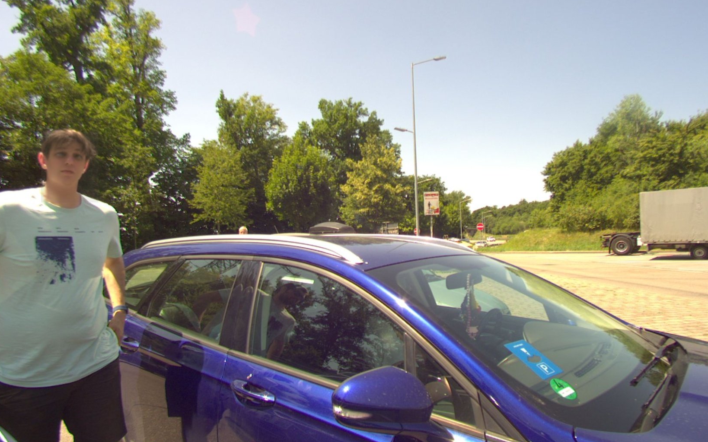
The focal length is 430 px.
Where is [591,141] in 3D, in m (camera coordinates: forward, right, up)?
(49.62, 26.92, 8.83)

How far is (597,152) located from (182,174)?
43079mm

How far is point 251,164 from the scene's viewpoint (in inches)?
1830

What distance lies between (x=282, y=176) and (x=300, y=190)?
6.05 ft

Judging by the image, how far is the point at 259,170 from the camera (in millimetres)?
45891

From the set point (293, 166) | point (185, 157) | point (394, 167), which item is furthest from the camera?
point (185, 157)

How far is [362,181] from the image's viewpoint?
24391mm

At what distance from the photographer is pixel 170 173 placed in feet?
131

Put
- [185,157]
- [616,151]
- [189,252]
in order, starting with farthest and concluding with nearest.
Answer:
[616,151], [185,157], [189,252]

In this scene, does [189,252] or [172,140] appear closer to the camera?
[189,252]

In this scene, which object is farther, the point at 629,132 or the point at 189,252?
the point at 629,132

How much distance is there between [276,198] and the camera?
3460 cm

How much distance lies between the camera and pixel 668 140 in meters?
35.1

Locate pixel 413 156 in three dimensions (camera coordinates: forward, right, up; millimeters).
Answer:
(27304, 3736, 3957)

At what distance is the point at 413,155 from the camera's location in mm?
27296

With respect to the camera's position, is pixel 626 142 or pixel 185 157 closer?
pixel 185 157

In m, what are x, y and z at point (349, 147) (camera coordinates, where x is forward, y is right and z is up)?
(72.11, -0.92, 11.81)

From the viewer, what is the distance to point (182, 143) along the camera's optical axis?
42.8 m

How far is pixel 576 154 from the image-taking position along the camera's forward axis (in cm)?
4653

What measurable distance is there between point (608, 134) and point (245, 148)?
133ft

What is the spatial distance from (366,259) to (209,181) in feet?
100

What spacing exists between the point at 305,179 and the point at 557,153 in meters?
32.2

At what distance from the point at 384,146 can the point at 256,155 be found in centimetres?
2270
